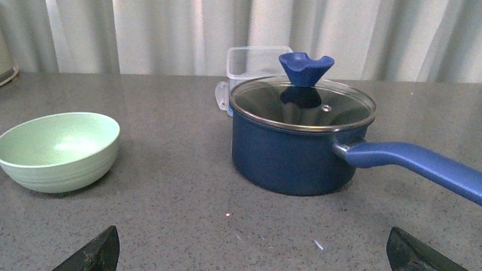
(1) Would a hand coming straight in from the left edge of the frame pass the long handle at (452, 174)'s horizontal position before reaching the dark navy saucepan's?
[a] no
[b] yes
Solution: [a] no
(2) If the long handle and the dark navy saucepan got mixed up and traded places, where would the long handle sit relative to the dark navy saucepan afterward, right or left?
[a] right
[b] left
Solution: [b] left
